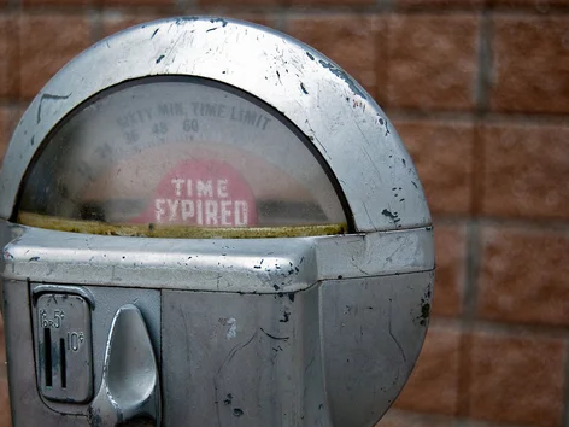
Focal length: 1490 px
From the lens, the silver metal housing at (275, 83) is about 57.0 centimetres away.
From the lens, the metal lever handle at (128, 396) is about 54.6 centimetres away.
